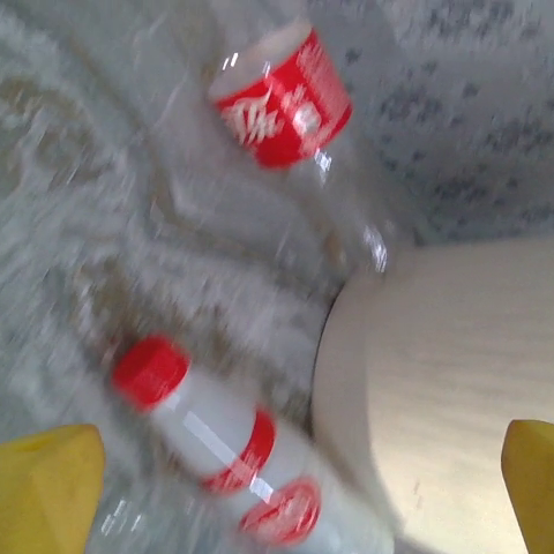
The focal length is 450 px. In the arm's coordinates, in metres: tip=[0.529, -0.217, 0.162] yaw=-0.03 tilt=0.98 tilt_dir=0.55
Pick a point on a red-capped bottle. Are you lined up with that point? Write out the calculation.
Red-capped bottle: at (214, 444)
Spot straight below the gripper: (32, 370)
Gap right in the picture ≈ 0.063 m
Gap up in the picture ≈ -0.038 m
Picture right, in the arm's axes = (cos(yaw), sin(yaw)) = (cos(-0.03), sin(-0.03)) = (1.000, -0.030)
Picture up, in the arm's axes = (-sin(yaw), cos(yaw)) = (0.030, 1.000)
Move = gap right × picture right + gap up × picture up = 0.063 × (1.000, -0.030) + (-0.038) × (0.030, 1.000) = (0.062, -0.040) m
Goal = tip + move = (0.529, -0.217) + (0.062, -0.040) = (0.591, -0.257) m
Length of the move = √(0.062² + (-0.040)²) = 0.074 m
Lined up (within 0.02 m)? 0.074 ≥ 0.02, so no
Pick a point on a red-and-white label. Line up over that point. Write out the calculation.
Red-and-white label: at (283, 92)
Spot straight below the gripper: (32, 370)
Gap right in the picture ≈ 0.083 m
Gap up in the picture ≈ 0.123 m
Picture right, in the arm's axes = (cos(yaw), sin(yaw)) = (cos(-0.03), sin(-0.03)) = (1.000, -0.030)
Picture up, in the arm's axes = (-sin(yaw), cos(yaw)) = (0.030, 1.000)
Move = gap right × picture right + gap up × picture up = 0.083 × (1.000, -0.030) + 0.123 × (0.030, 1.000) = (0.087, 0.121) m
Goal = tip + move = (0.529, -0.217) + (0.087, 0.121) = (0.616, -0.096) m
Length of the move = √(0.087² + 0.121²) = 0.149 m
Lined up before the move (within 0.02 m)? 0.149 ≥ 0.02, so no
